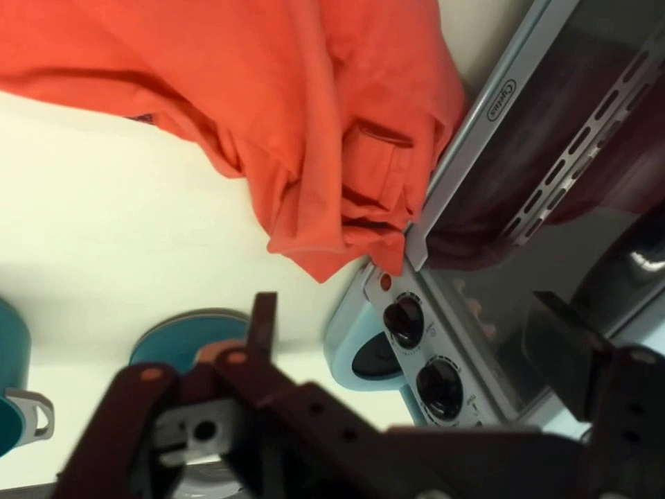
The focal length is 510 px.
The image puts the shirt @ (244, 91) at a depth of 269 millimetres.
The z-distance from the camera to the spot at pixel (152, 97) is 264 millimetres.
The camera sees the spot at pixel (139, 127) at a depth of 295 millimetres.
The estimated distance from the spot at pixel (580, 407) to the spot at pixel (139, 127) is 265 millimetres.
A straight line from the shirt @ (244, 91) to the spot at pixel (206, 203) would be 102 millimetres long.
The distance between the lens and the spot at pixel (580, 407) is 135 millimetres.
